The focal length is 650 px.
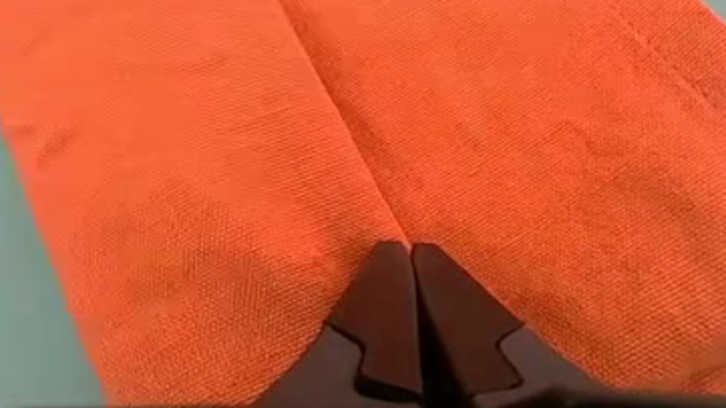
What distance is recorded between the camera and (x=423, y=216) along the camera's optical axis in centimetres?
12.4

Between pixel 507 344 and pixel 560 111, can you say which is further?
pixel 560 111

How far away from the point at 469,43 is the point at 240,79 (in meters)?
0.048

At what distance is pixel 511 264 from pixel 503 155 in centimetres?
2.1

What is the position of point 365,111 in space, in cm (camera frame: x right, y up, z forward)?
(0.0, 1.9, 13.2)

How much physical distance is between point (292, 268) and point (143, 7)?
0.064 m

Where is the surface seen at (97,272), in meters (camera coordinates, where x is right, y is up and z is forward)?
(-0.048, -0.012, 0.116)

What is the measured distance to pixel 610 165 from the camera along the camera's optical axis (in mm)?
122

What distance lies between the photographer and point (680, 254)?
4.51 inches

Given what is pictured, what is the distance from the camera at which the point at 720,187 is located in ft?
0.385

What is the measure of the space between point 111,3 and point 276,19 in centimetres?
3.6

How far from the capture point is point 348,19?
0.137m

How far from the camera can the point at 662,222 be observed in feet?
0.384

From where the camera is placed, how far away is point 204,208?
116 mm

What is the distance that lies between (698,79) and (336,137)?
70 mm

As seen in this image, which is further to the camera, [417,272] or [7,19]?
[7,19]

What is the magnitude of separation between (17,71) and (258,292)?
0.070 metres

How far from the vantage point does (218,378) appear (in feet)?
0.361

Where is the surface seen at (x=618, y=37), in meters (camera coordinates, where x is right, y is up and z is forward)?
(0.051, 0.033, 0.131)

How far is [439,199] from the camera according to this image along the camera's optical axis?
124 mm

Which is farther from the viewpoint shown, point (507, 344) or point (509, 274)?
point (509, 274)
